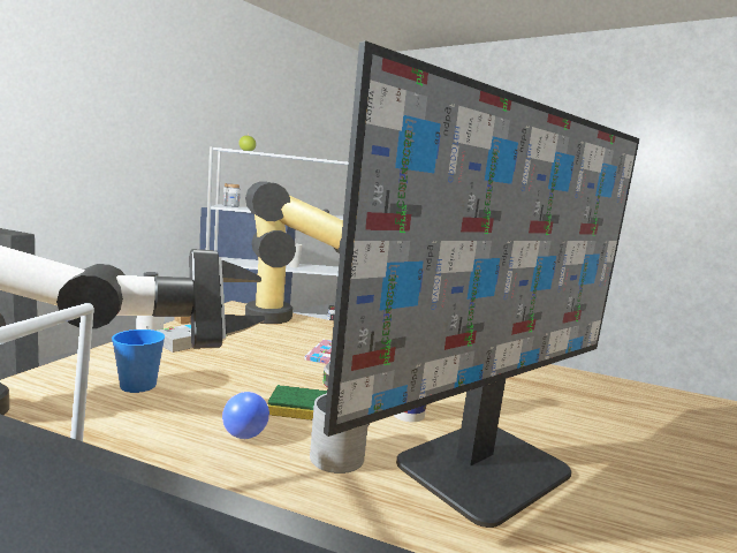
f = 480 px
what is distance of the ball at column 245, row 415 to the camera
Measure in meters. Just the number.
0.671
Find which of the sponge at column 294, row 402 and the spot at column 283, row 204 lies farther from the camera.
spot at column 283, row 204
What distance is the cup at column 138, row 358 from the camera at? Measure in meters. Just the number.
0.785
depth from camera for the spot at column 540, row 483
Measure in meters. Just the number.
0.650
Which of these is closer to the viewer: the monitor at column 468, row 266 or the spot at column 437, row 446?
monitor at column 468, row 266
Estimate depth: the spot at column 388, row 70. Measure in meters. Just the number.
0.421
please estimate depth for the spot at column 37, row 360
Measure in meters. Just the number.
2.173
